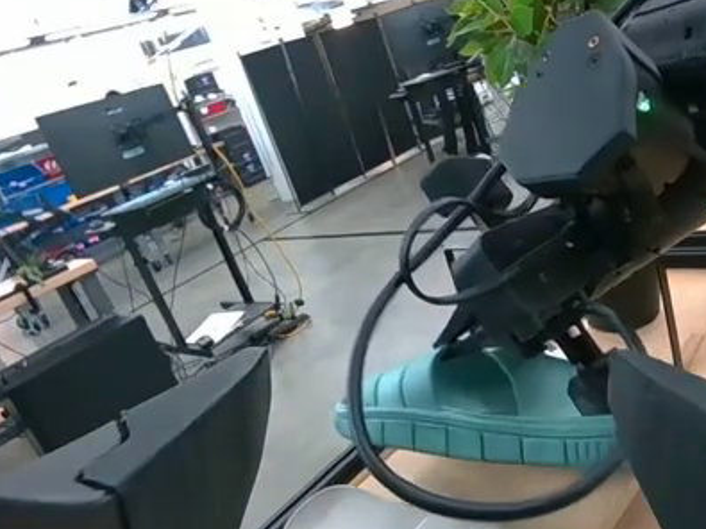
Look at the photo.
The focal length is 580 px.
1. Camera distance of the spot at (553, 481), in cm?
From the viewpoint of this photo, the spot at (553, 481) is 41.3cm away.
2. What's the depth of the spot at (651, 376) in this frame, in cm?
Along the camera's viewing axis, the spot at (651, 376) is 8.8cm out.
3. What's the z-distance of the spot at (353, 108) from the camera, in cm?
The estimated depth of the spot at (353, 108) from the camera is 558.9cm.
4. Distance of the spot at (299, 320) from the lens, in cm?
Measured from the camera, the spot at (299, 320) is 339.4cm away.
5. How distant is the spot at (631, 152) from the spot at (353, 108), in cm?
The estimated distance from the spot at (631, 152) to the spot at (353, 108) is 555.7cm.
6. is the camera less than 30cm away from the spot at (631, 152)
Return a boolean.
True
